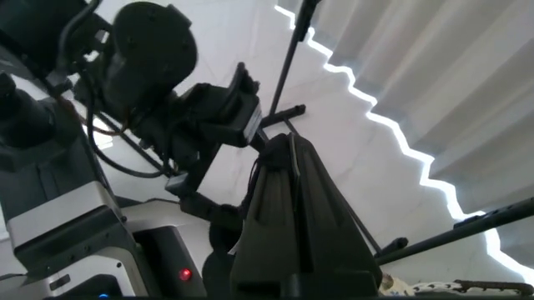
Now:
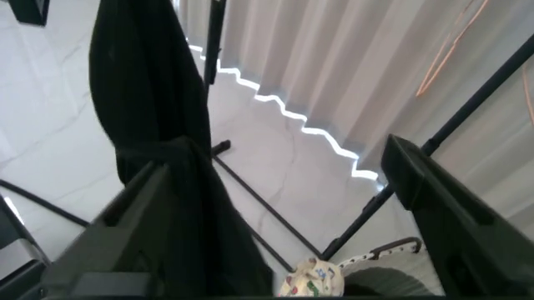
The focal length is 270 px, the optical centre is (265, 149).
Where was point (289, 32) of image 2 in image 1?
out of view
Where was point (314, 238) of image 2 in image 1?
[375, 232]
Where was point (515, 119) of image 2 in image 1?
out of view
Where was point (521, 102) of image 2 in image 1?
out of view
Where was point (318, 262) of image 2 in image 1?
[394, 281]
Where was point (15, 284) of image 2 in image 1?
[87, 225]
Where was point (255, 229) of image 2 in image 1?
hidden
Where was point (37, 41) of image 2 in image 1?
out of view
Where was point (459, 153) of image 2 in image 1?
out of view
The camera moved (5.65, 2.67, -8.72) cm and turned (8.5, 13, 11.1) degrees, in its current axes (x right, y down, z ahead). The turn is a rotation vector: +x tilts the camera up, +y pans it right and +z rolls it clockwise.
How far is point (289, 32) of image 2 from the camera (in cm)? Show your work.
Same point in image 1: out of view, so can't triangulate
Depth by eye ~ 147.9 cm
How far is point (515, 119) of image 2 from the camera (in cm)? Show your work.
Same point in image 1: out of view, so can't triangulate
Depth by eye ~ 99.4 cm
